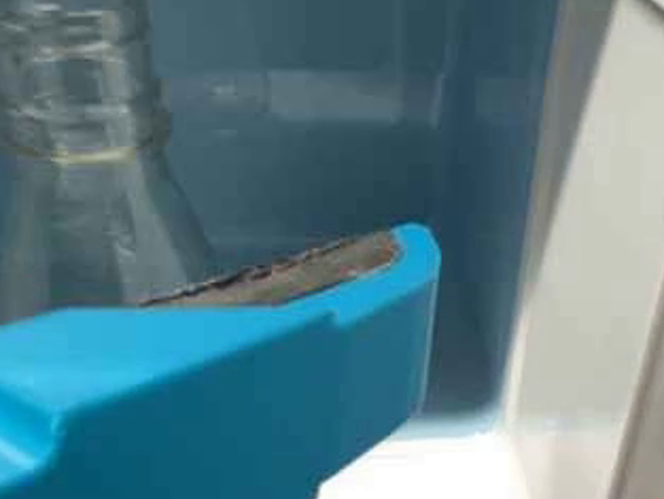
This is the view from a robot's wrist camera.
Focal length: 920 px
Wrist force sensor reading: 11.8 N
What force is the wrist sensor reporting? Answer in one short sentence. The wrist sensor is reporting 11.8 N.
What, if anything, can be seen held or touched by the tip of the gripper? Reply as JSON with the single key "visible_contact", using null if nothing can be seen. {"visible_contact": null}
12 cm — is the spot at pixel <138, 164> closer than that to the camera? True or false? False.
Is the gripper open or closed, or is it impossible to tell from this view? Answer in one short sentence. It is impossible to tell, because only one finger is clearly in view.
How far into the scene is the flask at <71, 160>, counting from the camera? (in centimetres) I'd say 21.4 cm.
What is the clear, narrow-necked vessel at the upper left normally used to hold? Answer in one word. Liquid
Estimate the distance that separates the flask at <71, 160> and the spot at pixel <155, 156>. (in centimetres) Straight line: 1.9 cm.
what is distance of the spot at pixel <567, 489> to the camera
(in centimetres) Somewhere near 22.6 cm.
